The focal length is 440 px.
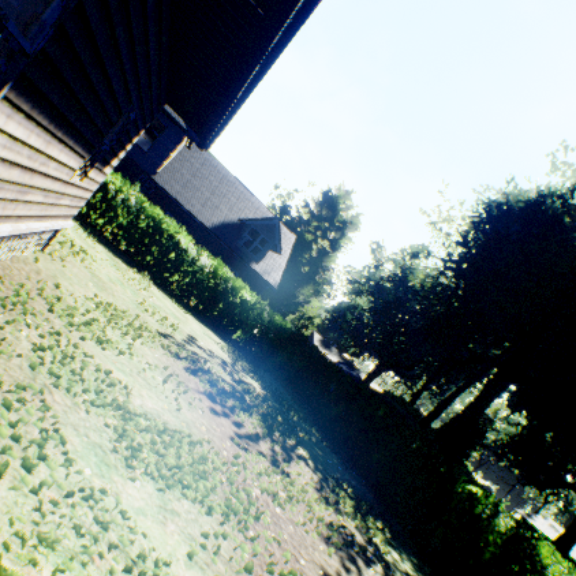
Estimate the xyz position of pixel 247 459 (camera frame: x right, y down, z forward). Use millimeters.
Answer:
(-724, 3002, 7334)

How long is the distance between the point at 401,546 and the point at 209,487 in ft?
23.5

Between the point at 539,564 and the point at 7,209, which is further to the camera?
the point at 539,564

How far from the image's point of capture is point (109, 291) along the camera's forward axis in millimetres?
11148

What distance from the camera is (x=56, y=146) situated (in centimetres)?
524

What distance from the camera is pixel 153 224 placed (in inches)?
697

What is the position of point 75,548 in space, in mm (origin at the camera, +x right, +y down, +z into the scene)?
(-1623, 1985, 3020)

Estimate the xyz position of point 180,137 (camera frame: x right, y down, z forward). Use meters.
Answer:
(-6.61, -9.00, 26.85)

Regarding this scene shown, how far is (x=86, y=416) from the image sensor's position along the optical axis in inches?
187

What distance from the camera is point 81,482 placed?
3.73 metres

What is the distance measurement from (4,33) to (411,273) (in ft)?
240

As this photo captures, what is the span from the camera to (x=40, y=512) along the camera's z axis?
3.04 meters

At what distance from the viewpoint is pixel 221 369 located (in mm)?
12451

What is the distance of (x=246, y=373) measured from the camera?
15.0 metres

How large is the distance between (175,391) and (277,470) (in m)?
2.43

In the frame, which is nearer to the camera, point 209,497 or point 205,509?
point 205,509

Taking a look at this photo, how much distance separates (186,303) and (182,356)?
831 centimetres

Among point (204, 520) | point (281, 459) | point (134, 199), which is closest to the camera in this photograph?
point (204, 520)

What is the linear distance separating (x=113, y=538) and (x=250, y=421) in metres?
6.67

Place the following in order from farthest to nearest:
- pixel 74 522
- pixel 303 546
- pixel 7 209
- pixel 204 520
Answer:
pixel 303 546, pixel 7 209, pixel 204 520, pixel 74 522

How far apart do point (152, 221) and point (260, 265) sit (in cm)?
1269

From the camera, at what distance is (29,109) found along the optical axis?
3.86 metres

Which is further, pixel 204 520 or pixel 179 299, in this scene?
pixel 179 299
